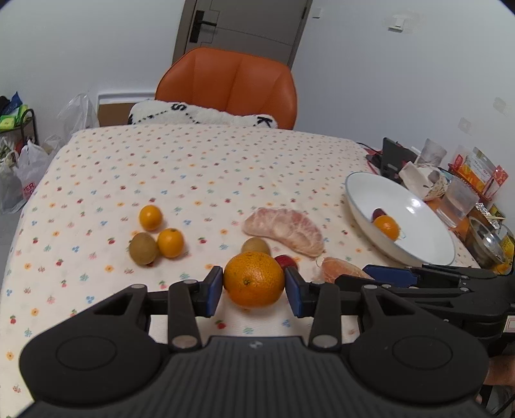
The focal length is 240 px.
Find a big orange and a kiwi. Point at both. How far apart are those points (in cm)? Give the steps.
Big orange: at (253, 276), depth ~ 14.2 cm
Kiwi: at (144, 250), depth ~ 17.9 cm
Offset across the image ~ 9.0 cm
Depth offset = 17.9 - 14.2 = 3.7 cm
Total distance = sqrt(offset across the image**2 + depth offset**2) = sqrt(9.0**2 + 3.7**2) = 9.7 cm
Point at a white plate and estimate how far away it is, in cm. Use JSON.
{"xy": [424, 240], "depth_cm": 31.9}
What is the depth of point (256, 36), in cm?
135.2
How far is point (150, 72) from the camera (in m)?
1.275
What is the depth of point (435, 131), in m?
0.773
